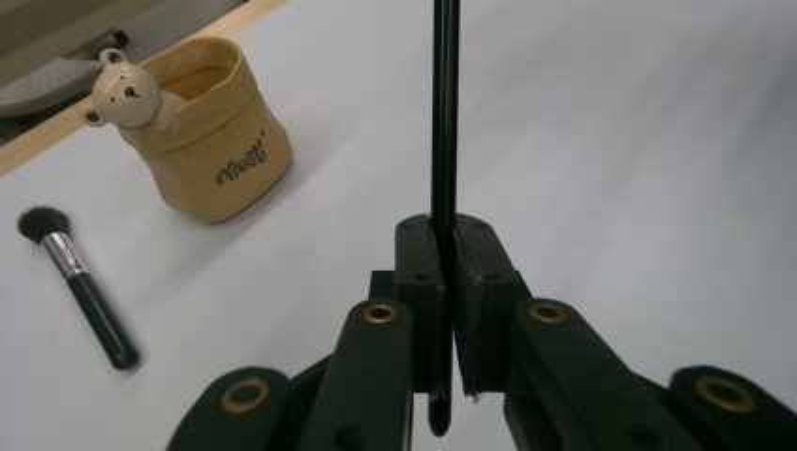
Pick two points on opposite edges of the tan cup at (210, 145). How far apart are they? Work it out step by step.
True span ≈ 10.0 cm
Opposite edges: (160, 53), (244, 207)
Span in the image = sqrt((244 - 160)^2 + (207 - 53)^2) = 175 px
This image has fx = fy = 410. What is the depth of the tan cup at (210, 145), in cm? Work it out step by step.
Distance = focal length * true span / span in the image = 410 * 10.0 / 175 = 23.4 cm
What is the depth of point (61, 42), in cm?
112.1
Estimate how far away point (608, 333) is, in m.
0.178
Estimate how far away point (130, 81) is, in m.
0.177
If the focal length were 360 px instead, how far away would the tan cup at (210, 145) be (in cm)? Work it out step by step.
Distance = focal length * true span / span in the image = 360 * 10.0 / 175 = 20.6 cm
